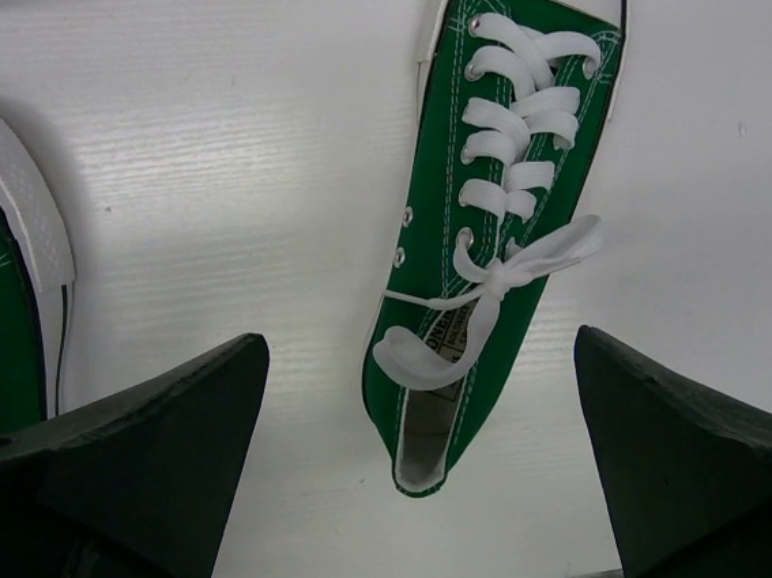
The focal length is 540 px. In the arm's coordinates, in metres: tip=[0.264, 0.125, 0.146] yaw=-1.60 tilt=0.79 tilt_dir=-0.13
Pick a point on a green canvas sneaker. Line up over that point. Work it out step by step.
Green canvas sneaker: pixel (522, 53)
Spot straight below the gripper: (410, 312)
Gap right in the picture ~ 0.044 m
Gap up in the picture ~ 0.098 m
Picture right, in the arm's axes = (cos(yaw), sin(yaw)) = (cos(-1.60), sin(-1.60)) = (-0.029, -1.000)
Picture up, in the arm's axes = (-sin(yaw), cos(yaw)) = (1.000, -0.029)
Move = gap right * picture right + gap up * picture up = 0.044 * (-0.029, -1.000) + 0.098 * (1.000, -0.029) = (0.097, -0.047) m
Goal = tip + move = (0.264, 0.125) + (0.097, -0.047) = (0.361, 0.078) m
Distance to move = sqrt(0.097**2 + (-0.047)**2) = 0.108 m
Lined up to begin with (within 0.02 m)? 0.108 >= 0.02, so no
